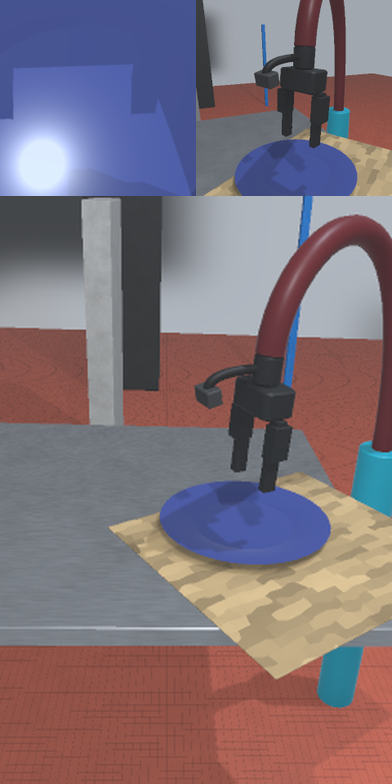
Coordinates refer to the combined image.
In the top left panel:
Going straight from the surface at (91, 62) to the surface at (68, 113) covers 3.0 centimeters.
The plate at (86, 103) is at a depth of 21.6 centimeters.
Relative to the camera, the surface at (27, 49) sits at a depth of 20.8 centimeters.
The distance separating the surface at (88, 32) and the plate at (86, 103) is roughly 3.7 centimeters.
